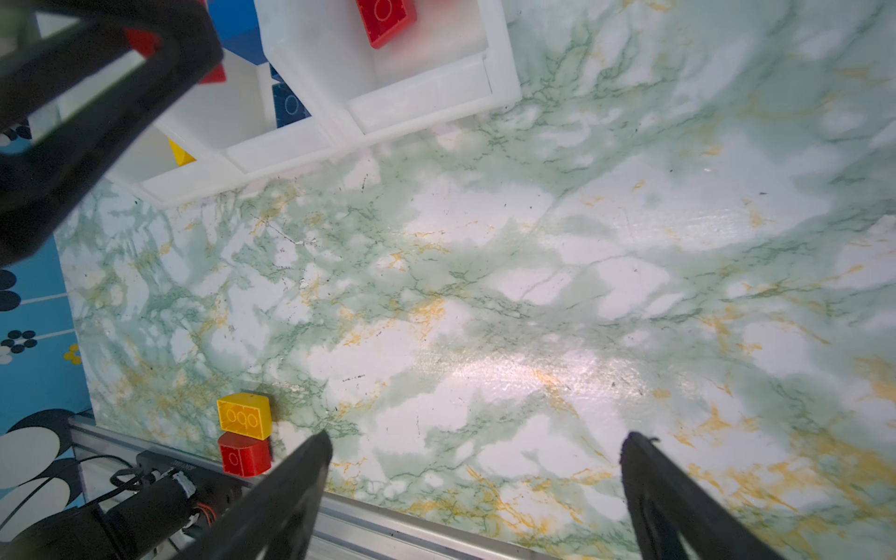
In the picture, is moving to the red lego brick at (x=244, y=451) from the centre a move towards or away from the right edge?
away from
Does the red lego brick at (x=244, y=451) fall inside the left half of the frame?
yes
